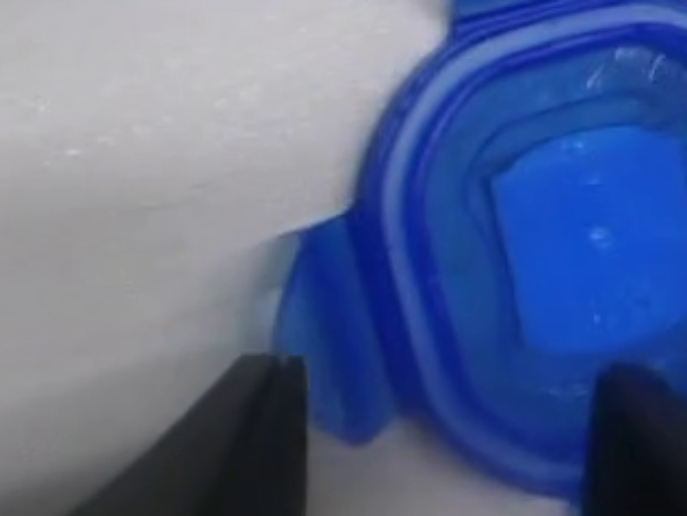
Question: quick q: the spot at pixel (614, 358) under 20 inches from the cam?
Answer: yes

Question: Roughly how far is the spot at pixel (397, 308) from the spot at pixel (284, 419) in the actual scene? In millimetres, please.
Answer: Going straight from the spot at pixel (397, 308) to the spot at pixel (284, 419) covers 65 millimetres.

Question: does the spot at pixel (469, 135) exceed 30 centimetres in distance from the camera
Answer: no

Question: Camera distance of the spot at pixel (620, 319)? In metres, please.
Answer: The depth of the spot at pixel (620, 319) is 0.185 metres.

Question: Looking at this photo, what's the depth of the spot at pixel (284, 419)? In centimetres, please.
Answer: The spot at pixel (284, 419) appears at a camera distance of 10.7 centimetres.

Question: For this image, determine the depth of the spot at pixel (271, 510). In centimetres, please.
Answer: The camera is separated from the spot at pixel (271, 510) by 10.5 centimetres.

